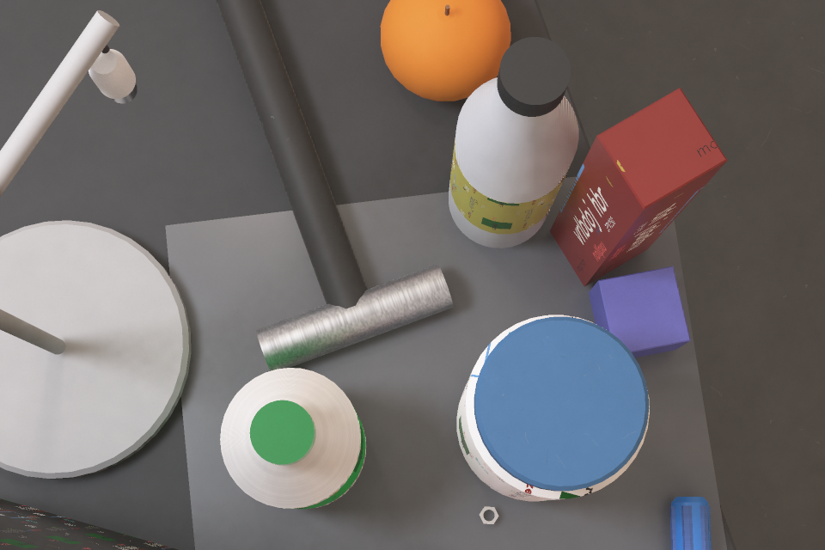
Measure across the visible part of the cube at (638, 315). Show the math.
True span ≈ 4.5 cm
Opposite edges: (630, 274), (647, 354)
Span in the image = √((647 - 630)² + (354 - 274)²) = 82 px
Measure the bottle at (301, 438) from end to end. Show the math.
True span ≈ 7.3 cm
Opposite edges: (220, 438), (365, 438)
Span in the image = 365 - 220 = 145 px
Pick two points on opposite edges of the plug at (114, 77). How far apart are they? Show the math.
True span ≈ 1.5 cm
Opposite edges: (99, 88), (130, 67)
Span in the image = √((130 - 99)² + (88 - 67)²) = 37 px
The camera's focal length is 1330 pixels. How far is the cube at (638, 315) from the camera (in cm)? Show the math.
Distance = focal length × true span / span in the image = 1330 × 4.5 / 82 = 73.0 cm
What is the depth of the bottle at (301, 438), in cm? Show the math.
Distance = focal length × true span / span in the image = 1330 × 7.3 / 145 = 67.0 cm
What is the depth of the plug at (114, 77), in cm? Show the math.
Distance = focal length × true span / span in the image = 1330 × 1.5 / 37 = 53.9 cm
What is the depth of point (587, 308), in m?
0.777
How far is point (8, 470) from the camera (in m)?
0.749
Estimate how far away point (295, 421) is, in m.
0.624
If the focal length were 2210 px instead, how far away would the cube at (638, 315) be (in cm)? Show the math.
Distance = focal length × true span / span in the image = 2210 × 4.5 / 82 = 121.3 cm
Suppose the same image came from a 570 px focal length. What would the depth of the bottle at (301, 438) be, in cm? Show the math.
Distance = focal length × true span / span in the image = 570 × 7.3 / 145 = 28.7 cm
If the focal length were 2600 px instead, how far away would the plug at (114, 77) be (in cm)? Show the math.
Distance = focal length × true span / span in the image = 2600 × 1.5 / 37 = 105.4 cm
